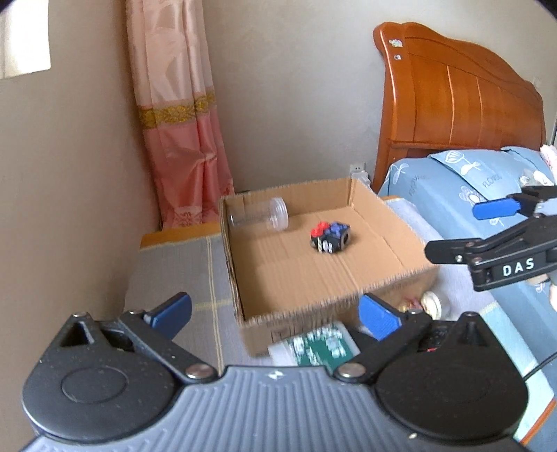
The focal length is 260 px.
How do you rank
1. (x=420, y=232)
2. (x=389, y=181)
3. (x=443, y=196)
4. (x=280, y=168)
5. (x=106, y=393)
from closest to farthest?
(x=106, y=393) → (x=420, y=232) → (x=443, y=196) → (x=389, y=181) → (x=280, y=168)

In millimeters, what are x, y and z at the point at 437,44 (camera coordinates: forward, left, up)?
(756, -730, 856)

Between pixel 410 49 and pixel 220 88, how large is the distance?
31.87 inches

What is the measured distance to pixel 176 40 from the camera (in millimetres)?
451

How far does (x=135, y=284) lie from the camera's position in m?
0.36

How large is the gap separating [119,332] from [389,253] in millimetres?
375

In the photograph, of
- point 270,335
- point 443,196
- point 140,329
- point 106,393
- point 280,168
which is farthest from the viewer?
point 280,168

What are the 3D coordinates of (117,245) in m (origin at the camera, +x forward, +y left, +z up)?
(0.442, 0.313, -0.024)

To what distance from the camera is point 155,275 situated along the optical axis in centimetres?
37.4

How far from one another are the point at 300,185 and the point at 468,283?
337 millimetres

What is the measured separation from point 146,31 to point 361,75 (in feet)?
2.83

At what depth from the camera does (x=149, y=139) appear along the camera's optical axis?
24.19 inches

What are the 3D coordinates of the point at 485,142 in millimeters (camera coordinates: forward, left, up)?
(1001, -1151, 497)

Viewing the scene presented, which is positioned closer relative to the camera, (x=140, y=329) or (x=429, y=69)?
(x=140, y=329)

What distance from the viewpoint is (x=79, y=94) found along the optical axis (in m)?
0.30

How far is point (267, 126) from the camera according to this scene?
0.99m

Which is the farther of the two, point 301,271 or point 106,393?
point 301,271

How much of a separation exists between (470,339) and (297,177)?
1137 mm

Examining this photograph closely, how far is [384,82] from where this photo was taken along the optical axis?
0.86m

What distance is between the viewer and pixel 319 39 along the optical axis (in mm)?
805

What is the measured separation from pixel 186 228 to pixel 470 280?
519mm

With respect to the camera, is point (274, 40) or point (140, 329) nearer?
point (140, 329)

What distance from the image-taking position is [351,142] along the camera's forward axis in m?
1.11
